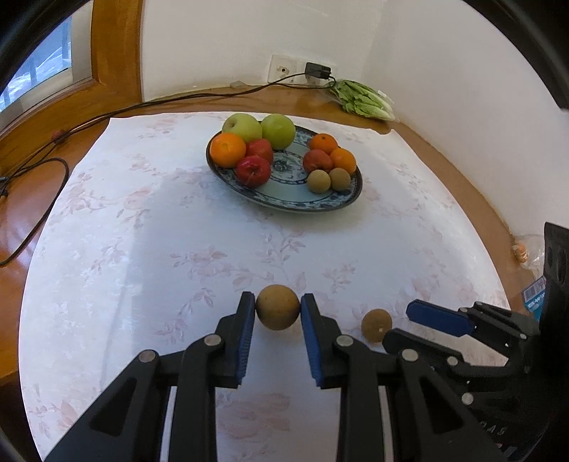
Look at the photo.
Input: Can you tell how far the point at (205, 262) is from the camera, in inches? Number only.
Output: 6.0
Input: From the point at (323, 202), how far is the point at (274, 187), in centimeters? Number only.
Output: 5.1
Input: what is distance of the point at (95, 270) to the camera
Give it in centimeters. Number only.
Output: 12.6
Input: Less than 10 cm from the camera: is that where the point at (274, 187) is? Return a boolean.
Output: False
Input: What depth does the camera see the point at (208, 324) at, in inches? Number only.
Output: 5.0
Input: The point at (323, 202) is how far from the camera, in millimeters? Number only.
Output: 207
